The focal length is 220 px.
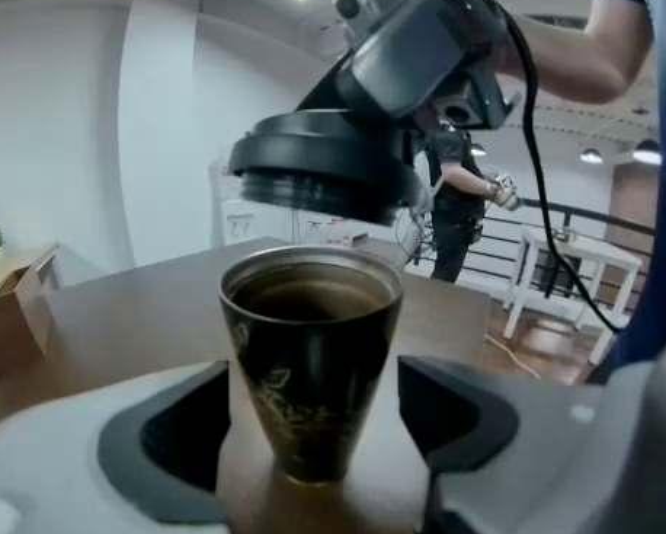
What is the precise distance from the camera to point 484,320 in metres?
0.370

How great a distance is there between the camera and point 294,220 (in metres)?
2.427

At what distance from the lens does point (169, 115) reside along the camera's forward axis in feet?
3.427

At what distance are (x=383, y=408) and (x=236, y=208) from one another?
1730 mm

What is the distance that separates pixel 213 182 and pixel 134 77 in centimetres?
100.2

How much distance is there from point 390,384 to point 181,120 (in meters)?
1.838

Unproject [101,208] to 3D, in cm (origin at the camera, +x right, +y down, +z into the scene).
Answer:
(-160.8, -39.5, 99.7)

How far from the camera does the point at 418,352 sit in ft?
0.973

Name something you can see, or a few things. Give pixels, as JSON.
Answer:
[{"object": "dark travel cup", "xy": [311, 379]}, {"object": "lid", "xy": [317, 168]}]

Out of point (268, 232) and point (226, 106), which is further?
point (268, 232)

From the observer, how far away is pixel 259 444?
167 mm

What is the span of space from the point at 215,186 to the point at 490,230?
2.894 metres

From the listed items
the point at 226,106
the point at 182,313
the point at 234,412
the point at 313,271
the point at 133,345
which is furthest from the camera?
the point at 226,106

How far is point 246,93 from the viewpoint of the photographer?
154.7cm

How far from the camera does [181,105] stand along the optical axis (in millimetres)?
1074

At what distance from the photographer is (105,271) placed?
1.120 m

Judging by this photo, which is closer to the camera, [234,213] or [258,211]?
[234,213]

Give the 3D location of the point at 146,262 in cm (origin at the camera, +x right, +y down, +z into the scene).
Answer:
(-132.7, -1.6, 123.0)
